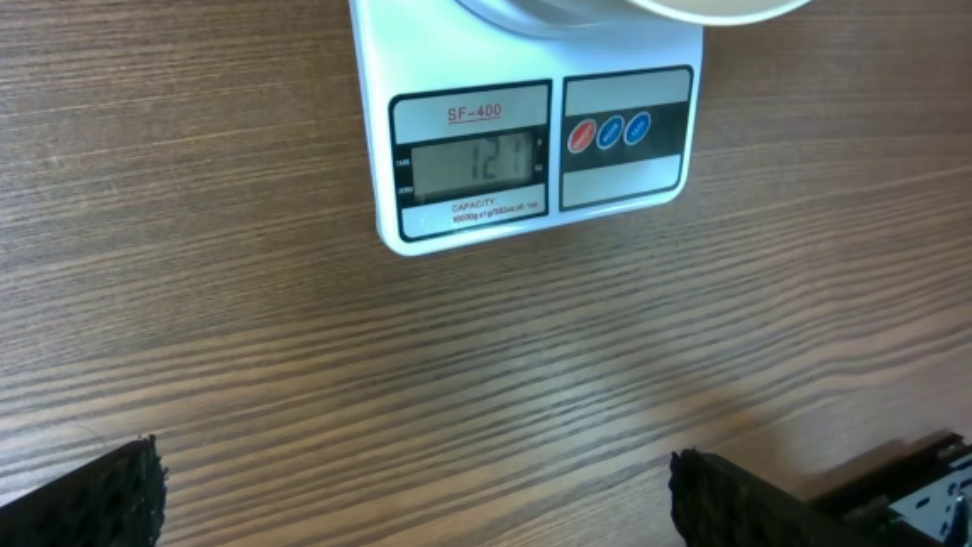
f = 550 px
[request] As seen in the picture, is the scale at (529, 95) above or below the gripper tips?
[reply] Above
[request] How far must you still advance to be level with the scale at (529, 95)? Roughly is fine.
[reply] Approx. 6 in
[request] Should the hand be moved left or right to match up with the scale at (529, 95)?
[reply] Right
